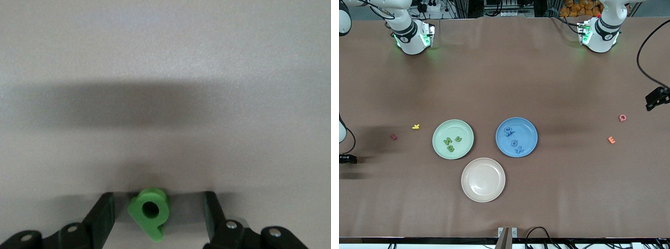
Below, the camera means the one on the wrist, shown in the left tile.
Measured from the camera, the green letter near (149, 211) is 6 in away.
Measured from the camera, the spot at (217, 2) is 5 in away.
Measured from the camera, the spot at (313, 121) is 5 in away.
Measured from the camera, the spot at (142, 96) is 5 in away.
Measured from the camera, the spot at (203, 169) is 6 in away.
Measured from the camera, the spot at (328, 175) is 6 in away.
